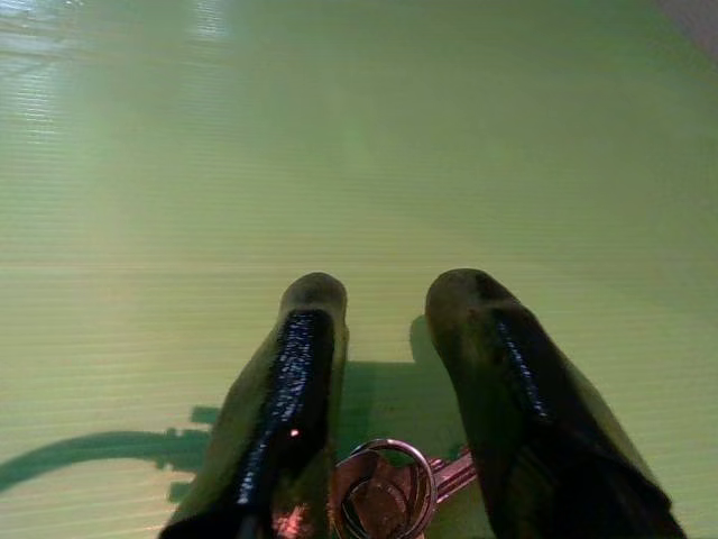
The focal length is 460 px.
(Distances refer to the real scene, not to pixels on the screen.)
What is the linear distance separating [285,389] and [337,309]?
0.093 ft

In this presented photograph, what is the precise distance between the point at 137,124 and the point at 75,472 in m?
0.116

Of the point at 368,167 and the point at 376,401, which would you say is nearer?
the point at 376,401

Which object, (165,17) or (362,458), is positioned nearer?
(362,458)

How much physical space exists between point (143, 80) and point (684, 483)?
0.221 meters

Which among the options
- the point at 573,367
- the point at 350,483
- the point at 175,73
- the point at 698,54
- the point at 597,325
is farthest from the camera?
the point at 698,54

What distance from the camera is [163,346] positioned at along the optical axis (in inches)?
4.52

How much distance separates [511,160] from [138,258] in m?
0.148

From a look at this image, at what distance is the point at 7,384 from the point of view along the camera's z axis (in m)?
0.102

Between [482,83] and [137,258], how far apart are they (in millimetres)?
181

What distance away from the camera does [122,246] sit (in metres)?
0.130

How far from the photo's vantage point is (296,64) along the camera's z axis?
20.3 centimetres

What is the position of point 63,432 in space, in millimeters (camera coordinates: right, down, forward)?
(-64, 37, 99)

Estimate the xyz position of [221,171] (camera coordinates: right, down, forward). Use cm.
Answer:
(-4.7, -3.1, 15.6)

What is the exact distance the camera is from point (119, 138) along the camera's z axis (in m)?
0.155

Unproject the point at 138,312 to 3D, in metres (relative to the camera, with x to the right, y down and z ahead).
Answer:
(-0.058, 0.013, 0.119)

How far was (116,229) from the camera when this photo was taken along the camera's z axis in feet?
0.438

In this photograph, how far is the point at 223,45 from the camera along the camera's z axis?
0.201 m

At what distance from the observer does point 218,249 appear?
13.6 centimetres

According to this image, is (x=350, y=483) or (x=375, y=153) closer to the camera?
(x=350, y=483)

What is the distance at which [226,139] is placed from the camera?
165mm

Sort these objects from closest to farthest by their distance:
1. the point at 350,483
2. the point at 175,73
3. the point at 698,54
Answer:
the point at 350,483 → the point at 175,73 → the point at 698,54

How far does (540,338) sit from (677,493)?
0.273ft
